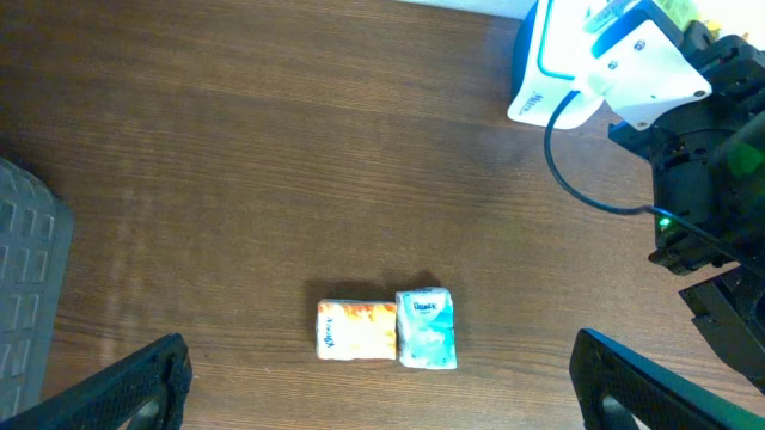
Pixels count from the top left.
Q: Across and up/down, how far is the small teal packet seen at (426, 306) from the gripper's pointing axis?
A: Shift 1.6 inches right and 6.6 inches down.
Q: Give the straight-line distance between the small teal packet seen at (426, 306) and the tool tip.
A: Distance is 11.1 inches.
